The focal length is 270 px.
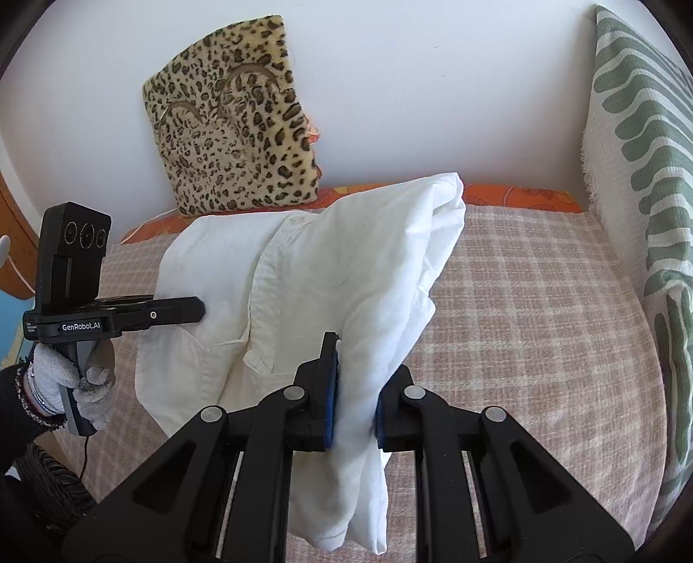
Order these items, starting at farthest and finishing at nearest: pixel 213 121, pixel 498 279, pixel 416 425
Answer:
1. pixel 213 121
2. pixel 498 279
3. pixel 416 425

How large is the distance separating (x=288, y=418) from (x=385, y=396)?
0.031 metres

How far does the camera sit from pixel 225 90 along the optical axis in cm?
41.2

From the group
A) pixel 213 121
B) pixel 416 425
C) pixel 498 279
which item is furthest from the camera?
pixel 213 121

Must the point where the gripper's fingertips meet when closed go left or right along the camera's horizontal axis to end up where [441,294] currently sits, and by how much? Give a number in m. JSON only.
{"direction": "right", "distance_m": 0.110}

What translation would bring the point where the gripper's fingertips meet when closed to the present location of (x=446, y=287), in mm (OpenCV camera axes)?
(118, -24, 184)

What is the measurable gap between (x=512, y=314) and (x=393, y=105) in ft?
1.426

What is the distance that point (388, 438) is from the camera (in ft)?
0.211

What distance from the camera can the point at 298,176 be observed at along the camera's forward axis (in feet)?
1.549

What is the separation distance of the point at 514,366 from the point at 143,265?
2.376 feet

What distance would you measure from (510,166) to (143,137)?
971mm

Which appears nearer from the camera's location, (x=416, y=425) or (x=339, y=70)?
(x=416, y=425)

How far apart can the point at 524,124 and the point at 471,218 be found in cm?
29.7

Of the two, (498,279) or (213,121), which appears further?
(213,121)

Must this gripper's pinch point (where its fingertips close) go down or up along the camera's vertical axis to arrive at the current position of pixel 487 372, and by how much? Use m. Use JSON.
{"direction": "down", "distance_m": 0.060}

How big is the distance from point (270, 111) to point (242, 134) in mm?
82

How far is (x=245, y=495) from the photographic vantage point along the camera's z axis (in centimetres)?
3.9

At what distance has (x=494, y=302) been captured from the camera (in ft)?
0.939

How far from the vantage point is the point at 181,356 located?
16.9 centimetres

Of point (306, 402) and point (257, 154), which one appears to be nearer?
point (306, 402)

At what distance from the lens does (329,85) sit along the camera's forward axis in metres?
0.416

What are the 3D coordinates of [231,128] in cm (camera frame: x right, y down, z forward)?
(-24.4, -31.2, 45.6)

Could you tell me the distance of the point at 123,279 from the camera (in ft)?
1.573

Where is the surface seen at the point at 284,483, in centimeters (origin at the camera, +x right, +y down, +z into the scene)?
(-1.4, 4.6, 4.6)

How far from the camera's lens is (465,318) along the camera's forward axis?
0.922ft

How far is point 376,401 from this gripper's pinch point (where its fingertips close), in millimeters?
51

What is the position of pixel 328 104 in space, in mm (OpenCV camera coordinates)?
(-41, -341, 446)
